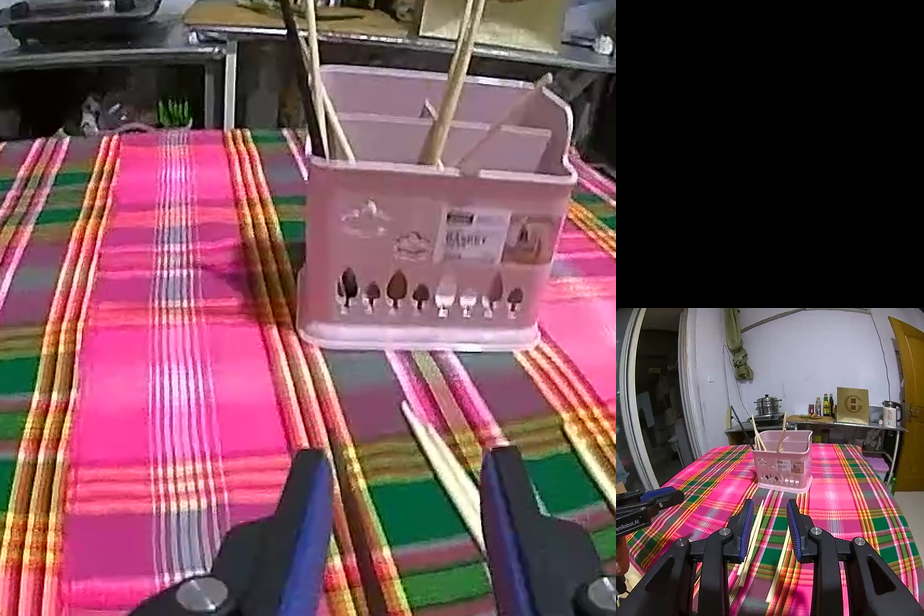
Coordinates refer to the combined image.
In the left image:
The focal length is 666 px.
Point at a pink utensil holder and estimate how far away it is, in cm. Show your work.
Location: (440, 246)
Opposite edges: (428, 350), (446, 70)
Size in the image = sqrt((446 - 428)**2 + (350 - 70)**2) = 281 px
True size ~ 16.0 cm
Depth = focal length * true size / size in the image = 666 * 16.0 / 281 = 37.9 cm
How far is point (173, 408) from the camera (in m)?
0.315
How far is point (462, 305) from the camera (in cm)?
38.0
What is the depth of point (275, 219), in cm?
51.1
